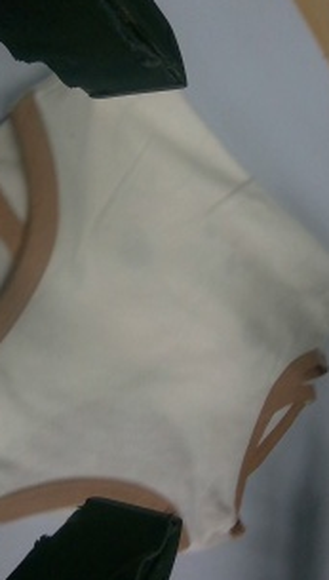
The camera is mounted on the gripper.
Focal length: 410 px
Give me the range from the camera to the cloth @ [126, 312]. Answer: Approx. 222 mm.
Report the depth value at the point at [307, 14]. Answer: Approx. 330 mm.
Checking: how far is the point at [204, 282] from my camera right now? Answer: Approx. 254 mm.
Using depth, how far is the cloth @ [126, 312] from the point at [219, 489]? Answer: Approx. 142 mm.
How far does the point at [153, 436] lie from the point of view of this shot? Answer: Approx. 241 mm.
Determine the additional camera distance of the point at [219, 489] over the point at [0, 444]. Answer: Approx. 88 mm.
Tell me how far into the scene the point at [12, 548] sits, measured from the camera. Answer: Approx. 198 mm.
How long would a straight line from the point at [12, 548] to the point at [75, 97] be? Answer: Approx. 210 mm.
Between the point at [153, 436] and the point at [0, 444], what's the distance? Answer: Approx. 84 mm.
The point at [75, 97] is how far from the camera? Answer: Approx. 193 mm.
